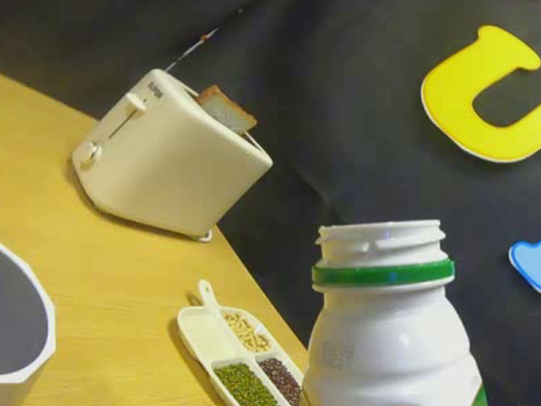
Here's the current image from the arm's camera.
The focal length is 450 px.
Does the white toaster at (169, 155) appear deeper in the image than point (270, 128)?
nope

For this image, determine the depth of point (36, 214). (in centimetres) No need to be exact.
About 42 cm.

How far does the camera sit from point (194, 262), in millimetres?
Approximately 635 mm.

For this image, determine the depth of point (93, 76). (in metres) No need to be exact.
The camera is 1.10 m from point (93, 76).

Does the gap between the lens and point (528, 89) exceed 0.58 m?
yep

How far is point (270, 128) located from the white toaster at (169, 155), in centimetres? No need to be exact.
Close to 52 cm.

